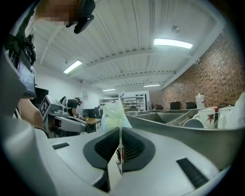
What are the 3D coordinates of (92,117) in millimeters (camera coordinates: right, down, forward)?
(-1306, 856, 2296)

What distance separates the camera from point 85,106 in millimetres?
3139

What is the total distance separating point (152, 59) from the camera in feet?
5.797

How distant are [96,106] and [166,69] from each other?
481.5 cm

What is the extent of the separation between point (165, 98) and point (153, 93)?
0.954 meters

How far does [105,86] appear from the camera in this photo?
4.076 metres

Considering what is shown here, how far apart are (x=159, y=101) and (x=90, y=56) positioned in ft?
15.813

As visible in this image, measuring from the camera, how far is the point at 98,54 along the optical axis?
155.8 cm

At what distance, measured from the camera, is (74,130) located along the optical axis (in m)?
0.121

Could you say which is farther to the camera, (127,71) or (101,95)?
(101,95)

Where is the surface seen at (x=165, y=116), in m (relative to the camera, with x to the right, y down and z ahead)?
(0.271, 0.117, 0.308)

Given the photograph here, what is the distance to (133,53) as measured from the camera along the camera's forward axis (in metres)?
1.492

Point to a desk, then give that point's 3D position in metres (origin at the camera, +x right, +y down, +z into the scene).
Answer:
(90, 120), at (-0.923, 0.672, 1.471)

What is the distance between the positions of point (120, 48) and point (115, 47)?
165 mm

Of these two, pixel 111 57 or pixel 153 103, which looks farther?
pixel 153 103

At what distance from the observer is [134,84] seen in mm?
3936

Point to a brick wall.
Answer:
[218, 76]

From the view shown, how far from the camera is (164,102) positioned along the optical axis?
3456 mm
